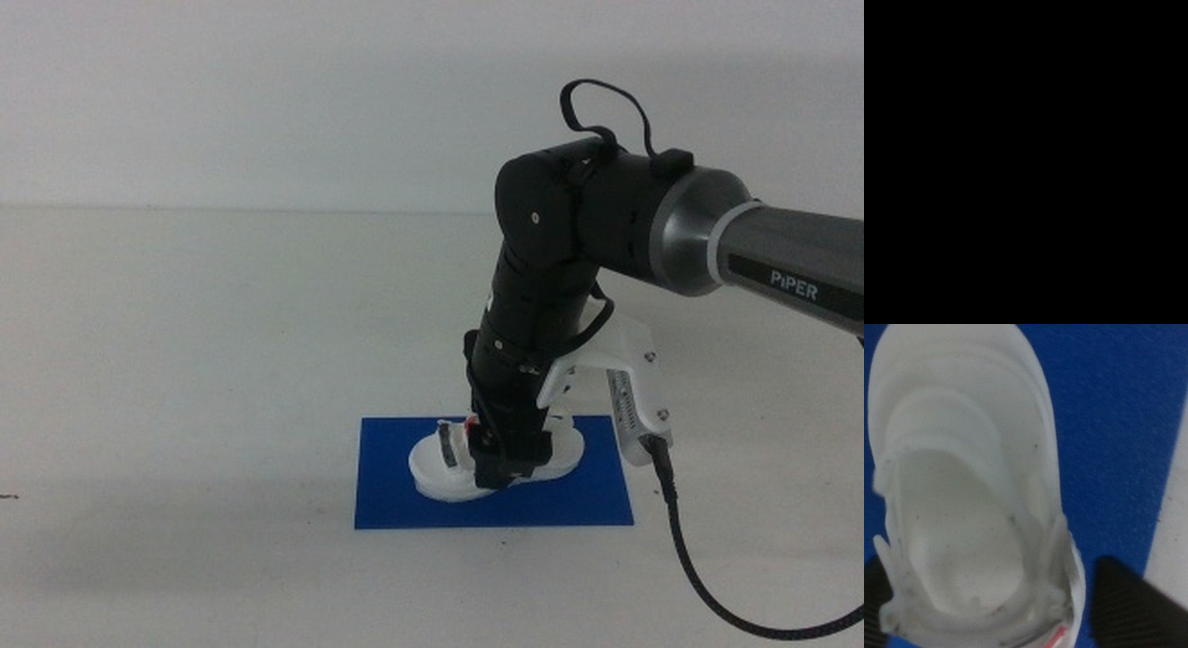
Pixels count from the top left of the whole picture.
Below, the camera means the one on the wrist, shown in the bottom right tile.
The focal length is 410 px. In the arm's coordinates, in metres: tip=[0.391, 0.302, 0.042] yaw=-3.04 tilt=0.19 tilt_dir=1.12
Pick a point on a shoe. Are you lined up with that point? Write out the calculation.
Shoe: pixel (959, 505)
Going straight down, the gripper lands at: (993, 560)
Offset right in the picture ≈ -0.011 m
Offset up in the picture ≈ 0.017 m
Picture right, in the arm's axes = (cos(yaw), sin(yaw)) = (cos(-3.04), sin(-3.04)) = (-0.995, -0.101)
Picture up, in the arm's axes = (-sin(yaw), cos(yaw)) = (0.101, -0.995)
Move = offset right × picture right + offset up × picture up = -0.011 × (-0.995, -0.101) + 0.017 × (0.101, -0.995) = (0.013, -0.016) m
New position = tip + move = (0.391, 0.302) + (0.013, -0.016) = (0.404, 0.286) m
Length of the move = √(0.013² + (-0.016)²) = 0.021 m
Lined up (within 0.02 m)? 0.021 ≥ 0.02, so no
